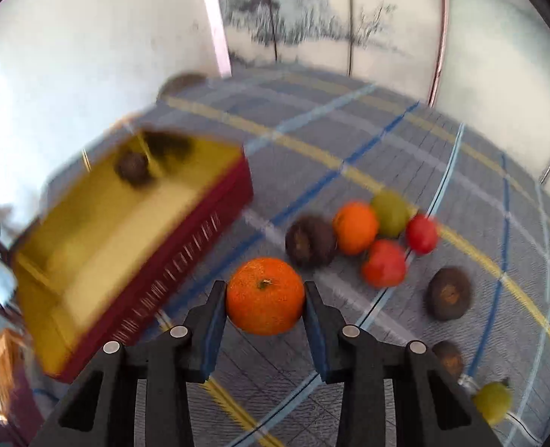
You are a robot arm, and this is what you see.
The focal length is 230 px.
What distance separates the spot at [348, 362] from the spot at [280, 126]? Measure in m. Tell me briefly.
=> Estimated: 0.29 m.
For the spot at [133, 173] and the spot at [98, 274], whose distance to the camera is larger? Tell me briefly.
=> The spot at [133, 173] is further away.
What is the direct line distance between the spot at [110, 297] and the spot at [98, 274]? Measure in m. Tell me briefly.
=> roughly 0.10 m
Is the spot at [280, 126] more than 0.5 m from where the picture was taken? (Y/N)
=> N
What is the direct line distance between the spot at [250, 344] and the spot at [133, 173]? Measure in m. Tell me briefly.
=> About 0.23 m.
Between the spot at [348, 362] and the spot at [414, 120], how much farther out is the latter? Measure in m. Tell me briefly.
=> 0.25 m behind.
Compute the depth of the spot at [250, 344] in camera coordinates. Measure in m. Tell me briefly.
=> Maybe 0.14 m.
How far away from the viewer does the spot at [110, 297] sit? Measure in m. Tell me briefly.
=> The depth is 0.11 m.
